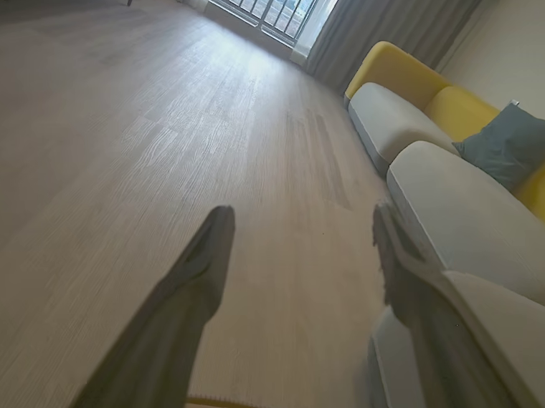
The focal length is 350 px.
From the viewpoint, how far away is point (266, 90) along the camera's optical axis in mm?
2088

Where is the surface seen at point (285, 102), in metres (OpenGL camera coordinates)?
(0.077, 0.623, -2.108)

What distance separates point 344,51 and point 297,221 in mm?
2474

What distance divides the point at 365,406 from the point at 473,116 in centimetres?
190.2

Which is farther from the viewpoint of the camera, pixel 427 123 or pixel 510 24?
pixel 510 24

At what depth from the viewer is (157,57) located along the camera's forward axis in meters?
1.694

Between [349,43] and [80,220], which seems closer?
[80,220]

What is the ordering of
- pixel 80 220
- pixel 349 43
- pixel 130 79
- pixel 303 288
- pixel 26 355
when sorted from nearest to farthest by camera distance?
pixel 26 355 → pixel 80 220 → pixel 303 288 → pixel 130 79 → pixel 349 43

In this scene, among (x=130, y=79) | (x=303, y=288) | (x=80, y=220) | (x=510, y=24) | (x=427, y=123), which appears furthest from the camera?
(x=510, y=24)

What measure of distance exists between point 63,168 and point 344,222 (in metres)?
0.879

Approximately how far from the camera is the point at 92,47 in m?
1.448

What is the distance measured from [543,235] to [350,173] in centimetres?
84.5

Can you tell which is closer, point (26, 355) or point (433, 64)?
point (26, 355)

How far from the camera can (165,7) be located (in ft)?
8.177

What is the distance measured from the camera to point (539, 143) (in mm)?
1498

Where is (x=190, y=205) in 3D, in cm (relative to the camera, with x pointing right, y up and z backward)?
(-22.1, -0.1, -99.1)

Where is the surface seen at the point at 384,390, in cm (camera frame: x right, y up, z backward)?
(21.1, -35.5, -67.5)

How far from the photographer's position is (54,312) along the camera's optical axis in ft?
2.077

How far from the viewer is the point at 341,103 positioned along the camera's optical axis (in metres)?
2.771

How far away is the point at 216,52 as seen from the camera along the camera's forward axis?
2.237m

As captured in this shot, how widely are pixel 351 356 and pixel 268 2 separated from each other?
2.996 m

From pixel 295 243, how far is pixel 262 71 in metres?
1.678

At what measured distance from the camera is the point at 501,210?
3.775 feet
